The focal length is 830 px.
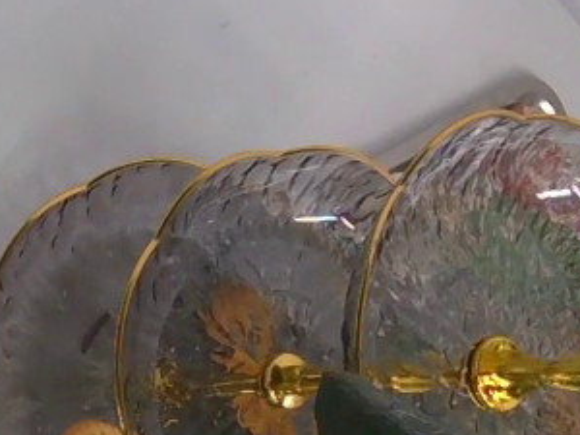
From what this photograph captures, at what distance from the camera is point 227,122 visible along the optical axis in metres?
0.519

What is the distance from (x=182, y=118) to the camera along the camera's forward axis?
50.0cm

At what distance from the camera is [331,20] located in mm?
589

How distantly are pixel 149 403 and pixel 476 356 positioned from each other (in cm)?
10.8

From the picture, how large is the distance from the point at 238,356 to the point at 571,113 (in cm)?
52.6

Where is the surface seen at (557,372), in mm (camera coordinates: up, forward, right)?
(-44, 251, 73)

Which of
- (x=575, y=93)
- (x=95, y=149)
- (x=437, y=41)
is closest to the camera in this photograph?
(x=95, y=149)

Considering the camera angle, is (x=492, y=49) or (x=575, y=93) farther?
(x=575, y=93)

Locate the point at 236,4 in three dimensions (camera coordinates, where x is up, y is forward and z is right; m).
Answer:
(0.133, 0.542, -0.036)

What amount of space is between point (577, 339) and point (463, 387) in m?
0.045

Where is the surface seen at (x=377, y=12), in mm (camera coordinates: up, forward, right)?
(140, 617, 56)

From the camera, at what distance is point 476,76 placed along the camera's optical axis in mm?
667

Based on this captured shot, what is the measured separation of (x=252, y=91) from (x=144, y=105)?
79mm

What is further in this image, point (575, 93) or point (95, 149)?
point (575, 93)

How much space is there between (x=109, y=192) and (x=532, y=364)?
0.789 feet

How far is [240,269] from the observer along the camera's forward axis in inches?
10.75

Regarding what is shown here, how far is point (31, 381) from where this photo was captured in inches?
15.47

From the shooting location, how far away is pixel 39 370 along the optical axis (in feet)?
1.298

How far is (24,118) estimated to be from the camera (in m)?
0.436

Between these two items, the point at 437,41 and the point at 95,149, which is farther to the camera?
the point at 437,41

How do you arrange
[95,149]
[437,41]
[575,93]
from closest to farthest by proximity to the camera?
[95,149]
[437,41]
[575,93]

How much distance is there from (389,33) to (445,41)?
54 millimetres

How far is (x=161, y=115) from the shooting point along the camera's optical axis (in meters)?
0.491
